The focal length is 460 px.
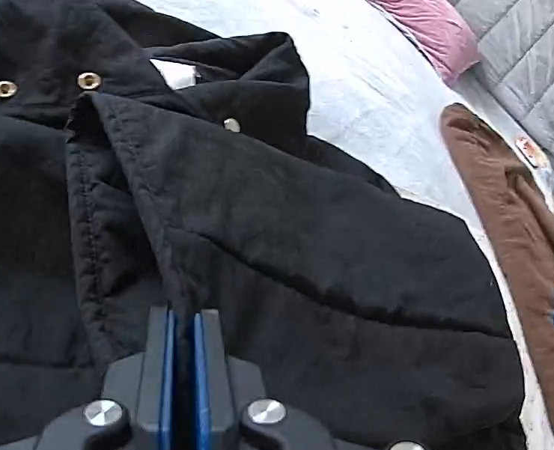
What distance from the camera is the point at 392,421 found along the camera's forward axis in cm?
19.0

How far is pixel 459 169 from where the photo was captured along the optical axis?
2.225 feet

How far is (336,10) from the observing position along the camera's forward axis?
825mm

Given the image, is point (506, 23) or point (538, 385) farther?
point (506, 23)

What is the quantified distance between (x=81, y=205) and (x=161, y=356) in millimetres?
81

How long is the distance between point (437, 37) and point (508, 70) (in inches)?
16.67

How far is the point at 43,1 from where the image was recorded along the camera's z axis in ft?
0.70

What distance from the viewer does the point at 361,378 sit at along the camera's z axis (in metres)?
0.19

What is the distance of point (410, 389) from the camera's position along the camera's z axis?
0.680 feet

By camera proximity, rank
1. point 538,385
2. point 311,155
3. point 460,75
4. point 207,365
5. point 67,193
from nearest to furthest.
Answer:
point 207,365 → point 67,193 → point 311,155 → point 538,385 → point 460,75

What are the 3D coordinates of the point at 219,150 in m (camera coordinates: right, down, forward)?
(-0.025, -0.033, 0.198)

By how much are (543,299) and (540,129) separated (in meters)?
1.03

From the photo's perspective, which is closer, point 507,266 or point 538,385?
point 538,385

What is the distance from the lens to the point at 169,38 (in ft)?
1.00

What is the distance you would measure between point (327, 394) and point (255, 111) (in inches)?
7.06

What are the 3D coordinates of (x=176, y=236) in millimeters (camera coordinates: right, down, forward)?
(-34, 4, 155)

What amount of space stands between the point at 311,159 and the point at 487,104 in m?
1.19

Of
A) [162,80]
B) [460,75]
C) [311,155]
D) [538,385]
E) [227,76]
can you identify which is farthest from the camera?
[460,75]

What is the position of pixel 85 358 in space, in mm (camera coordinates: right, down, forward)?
(-61, 45, 137)

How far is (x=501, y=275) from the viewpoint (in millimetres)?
569

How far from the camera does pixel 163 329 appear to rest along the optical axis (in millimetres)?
109

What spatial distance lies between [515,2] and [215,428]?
160.6 cm

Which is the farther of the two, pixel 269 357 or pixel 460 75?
pixel 460 75
